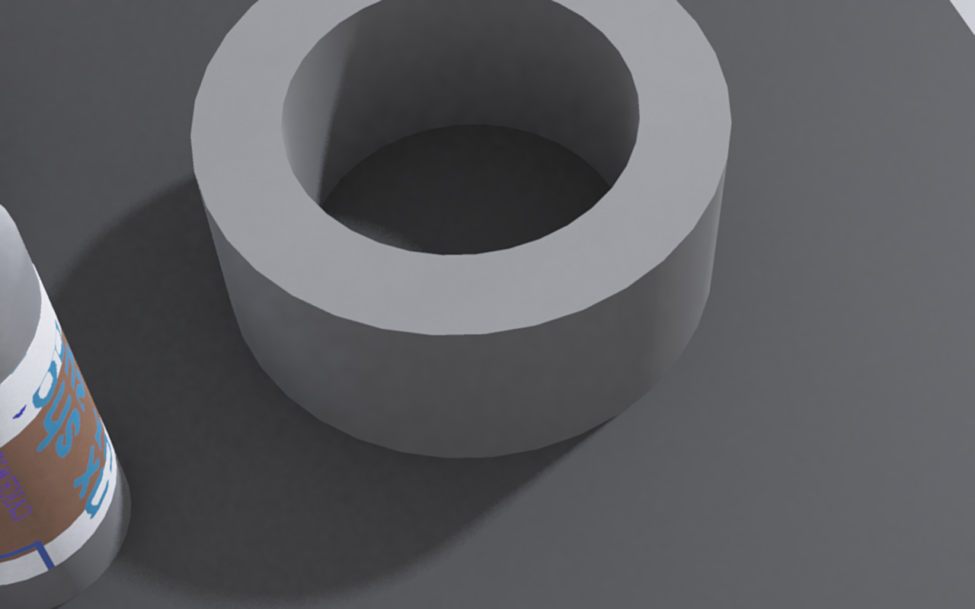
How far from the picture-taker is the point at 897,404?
1.192 feet

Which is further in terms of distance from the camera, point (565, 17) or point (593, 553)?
point (565, 17)

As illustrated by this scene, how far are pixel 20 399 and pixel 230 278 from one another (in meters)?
0.073

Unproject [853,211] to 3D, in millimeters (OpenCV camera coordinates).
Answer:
(87, -22, 394)

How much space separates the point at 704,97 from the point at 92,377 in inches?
5.88

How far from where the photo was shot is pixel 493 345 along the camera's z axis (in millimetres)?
324

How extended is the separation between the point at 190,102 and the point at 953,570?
8.51 inches

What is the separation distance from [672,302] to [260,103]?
97 millimetres

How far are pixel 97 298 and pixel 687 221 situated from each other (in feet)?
0.466

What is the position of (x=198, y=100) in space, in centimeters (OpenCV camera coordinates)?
(-6.2, -4.4, 35.6)

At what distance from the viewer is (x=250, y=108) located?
1.163 feet

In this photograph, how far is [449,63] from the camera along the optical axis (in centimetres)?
39.5

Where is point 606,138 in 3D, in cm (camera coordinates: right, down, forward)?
(2.8, -3.9, 38.9)

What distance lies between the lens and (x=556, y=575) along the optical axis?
1.124 ft

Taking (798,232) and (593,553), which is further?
(798,232)

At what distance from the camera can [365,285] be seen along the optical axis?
327mm

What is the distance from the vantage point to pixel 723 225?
39.3 centimetres

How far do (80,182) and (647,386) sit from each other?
0.149 metres

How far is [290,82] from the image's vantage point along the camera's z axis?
359 millimetres

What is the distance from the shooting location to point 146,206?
0.402 meters

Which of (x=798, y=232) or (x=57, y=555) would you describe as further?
(x=798, y=232)
